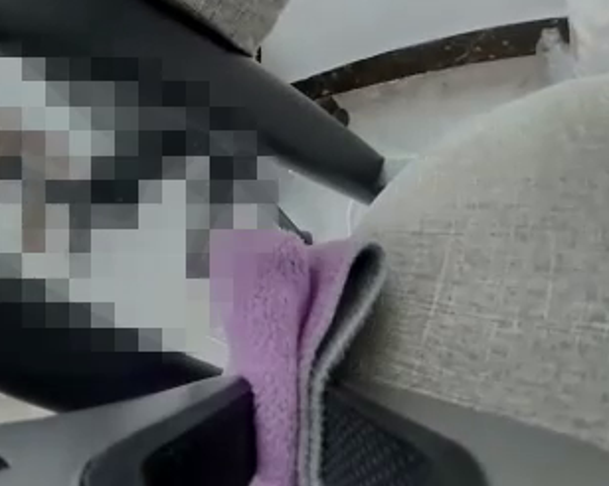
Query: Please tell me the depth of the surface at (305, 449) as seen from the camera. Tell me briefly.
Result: Measured from the camera, the surface at (305, 449) is 3.7 in away.
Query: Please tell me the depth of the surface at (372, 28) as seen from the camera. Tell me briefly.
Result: Measured from the camera, the surface at (372, 28) is 24.1 in away.
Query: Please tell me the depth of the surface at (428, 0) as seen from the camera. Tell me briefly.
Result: Measured from the camera, the surface at (428, 0) is 19.7 in away.
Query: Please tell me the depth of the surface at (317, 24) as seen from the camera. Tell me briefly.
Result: Measured from the camera, the surface at (317, 24) is 25.7 in away.
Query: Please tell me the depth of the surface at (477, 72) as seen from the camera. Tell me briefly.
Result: Measured from the camera, the surface at (477, 72) is 23.9 in away.
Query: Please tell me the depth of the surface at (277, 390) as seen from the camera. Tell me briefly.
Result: Measured from the camera, the surface at (277, 390) is 3.7 in away.
